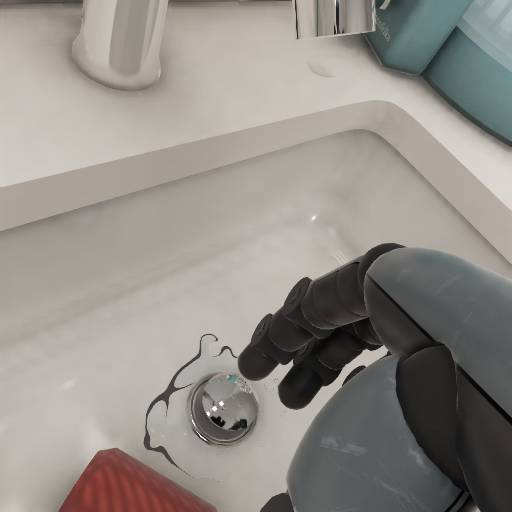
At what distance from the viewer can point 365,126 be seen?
42.6 centimetres

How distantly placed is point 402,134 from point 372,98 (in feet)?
0.148

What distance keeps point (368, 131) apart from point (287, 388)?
305 mm

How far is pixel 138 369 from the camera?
13.77 inches

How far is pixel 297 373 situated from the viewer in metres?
0.199

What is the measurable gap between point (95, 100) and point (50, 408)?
199 mm

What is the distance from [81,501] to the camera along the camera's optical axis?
24.5cm

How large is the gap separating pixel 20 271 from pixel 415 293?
0.807 ft

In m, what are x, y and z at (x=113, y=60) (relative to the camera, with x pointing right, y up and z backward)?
(-0.082, 0.113, -0.273)

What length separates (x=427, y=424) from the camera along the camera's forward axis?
0.078m

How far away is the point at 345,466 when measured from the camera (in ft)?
0.271

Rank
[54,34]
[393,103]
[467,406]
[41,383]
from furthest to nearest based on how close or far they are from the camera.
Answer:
[393,103], [41,383], [54,34], [467,406]

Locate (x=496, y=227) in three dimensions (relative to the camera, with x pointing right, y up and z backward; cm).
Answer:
(19.8, 2.3, -38.8)

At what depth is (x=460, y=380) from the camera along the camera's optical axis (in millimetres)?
75

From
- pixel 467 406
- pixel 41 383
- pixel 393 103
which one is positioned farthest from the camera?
pixel 393 103

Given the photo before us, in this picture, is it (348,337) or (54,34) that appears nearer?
(348,337)

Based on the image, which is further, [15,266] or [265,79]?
[265,79]

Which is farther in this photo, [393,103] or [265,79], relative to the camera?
[393,103]

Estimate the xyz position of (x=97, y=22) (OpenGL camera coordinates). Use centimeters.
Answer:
(-8.7, 12.9, -26.0)

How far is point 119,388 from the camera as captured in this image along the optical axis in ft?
1.105

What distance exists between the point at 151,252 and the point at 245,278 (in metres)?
0.105

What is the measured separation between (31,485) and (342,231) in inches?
13.71

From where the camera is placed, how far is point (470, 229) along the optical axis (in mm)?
408
